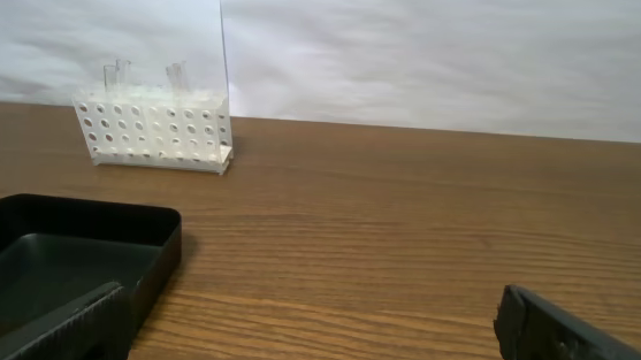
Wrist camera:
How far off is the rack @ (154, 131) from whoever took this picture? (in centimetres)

45.2

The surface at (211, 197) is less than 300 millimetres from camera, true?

no

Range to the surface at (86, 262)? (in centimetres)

33.7

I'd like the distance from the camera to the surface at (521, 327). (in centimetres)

8.6

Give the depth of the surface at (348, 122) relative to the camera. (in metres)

0.634

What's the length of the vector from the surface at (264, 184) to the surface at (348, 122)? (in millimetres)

230

